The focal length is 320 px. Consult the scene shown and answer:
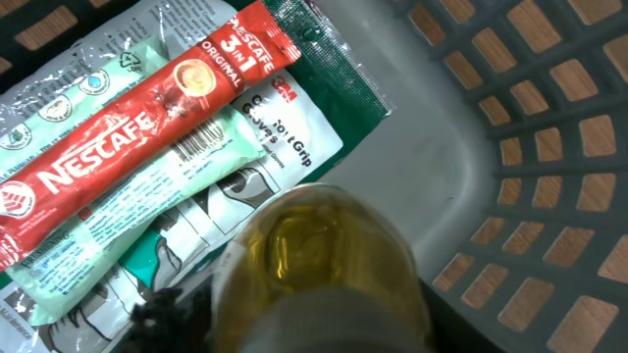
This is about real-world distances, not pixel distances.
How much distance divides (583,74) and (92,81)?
217 mm

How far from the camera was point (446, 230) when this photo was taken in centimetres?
20.2

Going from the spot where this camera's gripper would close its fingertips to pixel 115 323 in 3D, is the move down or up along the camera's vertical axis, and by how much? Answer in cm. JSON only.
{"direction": "down", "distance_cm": 3.5}

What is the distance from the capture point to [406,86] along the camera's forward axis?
0.20m

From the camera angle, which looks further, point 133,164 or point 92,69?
point 92,69

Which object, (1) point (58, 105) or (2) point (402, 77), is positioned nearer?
(1) point (58, 105)

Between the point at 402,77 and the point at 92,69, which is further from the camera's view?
the point at 402,77

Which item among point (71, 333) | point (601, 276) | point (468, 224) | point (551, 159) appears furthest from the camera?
point (468, 224)

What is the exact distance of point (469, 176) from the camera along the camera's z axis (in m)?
0.21

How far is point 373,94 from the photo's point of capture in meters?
0.20

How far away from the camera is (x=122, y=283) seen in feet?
0.50

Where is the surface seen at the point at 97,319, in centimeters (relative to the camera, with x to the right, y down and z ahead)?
(-10.2, 6.7, 14.8)

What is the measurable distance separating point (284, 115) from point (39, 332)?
156 millimetres

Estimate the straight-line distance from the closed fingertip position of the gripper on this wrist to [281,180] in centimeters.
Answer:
8.5

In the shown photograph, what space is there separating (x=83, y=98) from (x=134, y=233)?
0.203 feet

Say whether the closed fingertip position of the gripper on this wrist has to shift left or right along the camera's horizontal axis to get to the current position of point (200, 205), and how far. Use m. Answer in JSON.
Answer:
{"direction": "left", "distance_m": 0.056}

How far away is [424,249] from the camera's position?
0.20 m

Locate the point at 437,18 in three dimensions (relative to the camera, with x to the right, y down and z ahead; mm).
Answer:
(68, -88, 175)

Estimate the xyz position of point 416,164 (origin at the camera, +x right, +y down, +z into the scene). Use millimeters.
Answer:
(65, -8, 203)

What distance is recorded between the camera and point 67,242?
0.13 m

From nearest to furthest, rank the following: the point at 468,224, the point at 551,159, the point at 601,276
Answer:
the point at 601,276
the point at 551,159
the point at 468,224

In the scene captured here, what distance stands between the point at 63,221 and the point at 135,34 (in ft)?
0.31

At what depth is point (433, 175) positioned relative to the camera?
20.6cm

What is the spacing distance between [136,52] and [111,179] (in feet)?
0.20

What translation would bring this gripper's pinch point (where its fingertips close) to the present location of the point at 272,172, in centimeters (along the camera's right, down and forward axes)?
(-2.1, -3.7, 7.4)

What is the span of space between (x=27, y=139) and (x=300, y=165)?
0.12 m

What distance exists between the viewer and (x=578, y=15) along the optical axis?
0.13 metres
